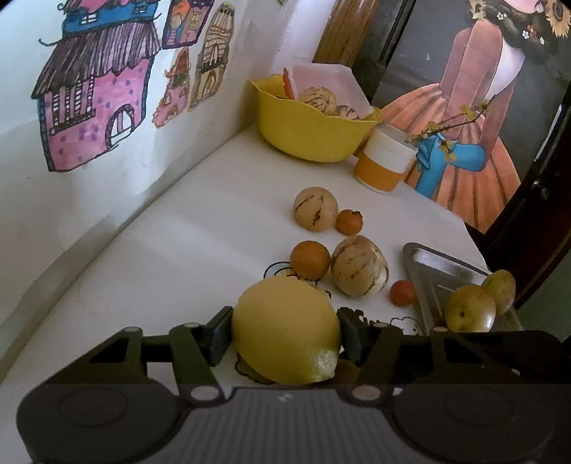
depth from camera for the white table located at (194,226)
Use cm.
I'd estimate 22.2 centimetres.

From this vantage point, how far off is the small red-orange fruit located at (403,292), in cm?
It's about 22.3 centimetres away.

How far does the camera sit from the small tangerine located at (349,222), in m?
The small tangerine located at (349,222) sits about 0.284 metres away.

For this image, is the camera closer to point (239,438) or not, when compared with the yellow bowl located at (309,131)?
Yep.

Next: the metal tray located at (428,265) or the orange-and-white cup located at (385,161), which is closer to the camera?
That would be the metal tray.

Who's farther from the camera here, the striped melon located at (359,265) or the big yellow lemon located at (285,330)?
I think the striped melon.

